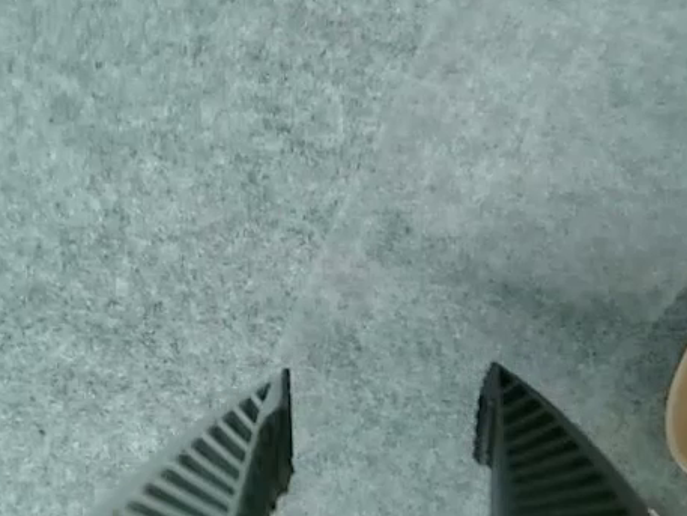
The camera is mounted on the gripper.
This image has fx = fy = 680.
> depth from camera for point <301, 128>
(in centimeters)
Approximately 24.5 cm
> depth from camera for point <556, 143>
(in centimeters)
Approximately 23.6 cm
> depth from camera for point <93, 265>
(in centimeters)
Approximately 24.5 cm
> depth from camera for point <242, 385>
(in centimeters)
Approximately 23.5 cm
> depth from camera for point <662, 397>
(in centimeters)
Approximately 22.2 cm
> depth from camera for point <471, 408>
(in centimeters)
Approximately 22.7 cm
